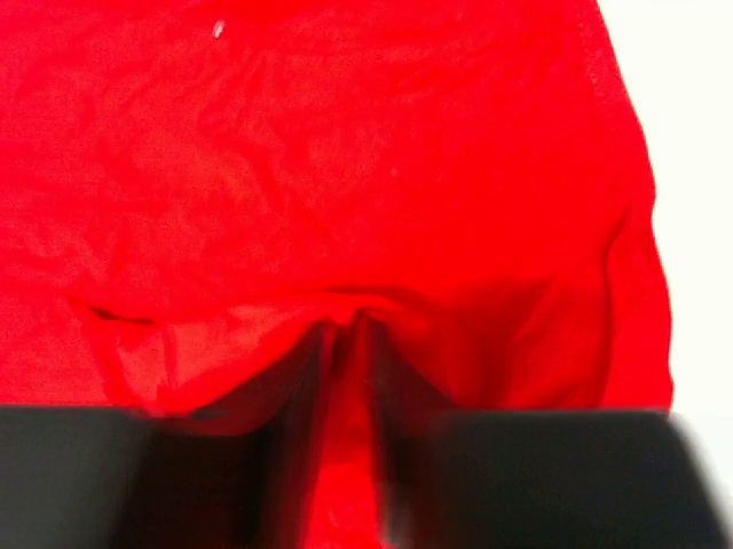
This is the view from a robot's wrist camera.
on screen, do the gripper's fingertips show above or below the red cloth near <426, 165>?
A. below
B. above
A
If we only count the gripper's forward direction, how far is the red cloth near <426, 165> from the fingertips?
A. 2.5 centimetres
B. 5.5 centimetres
B
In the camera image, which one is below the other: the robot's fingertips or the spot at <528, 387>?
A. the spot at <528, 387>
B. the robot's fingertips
A
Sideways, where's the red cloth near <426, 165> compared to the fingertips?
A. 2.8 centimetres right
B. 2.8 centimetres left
A
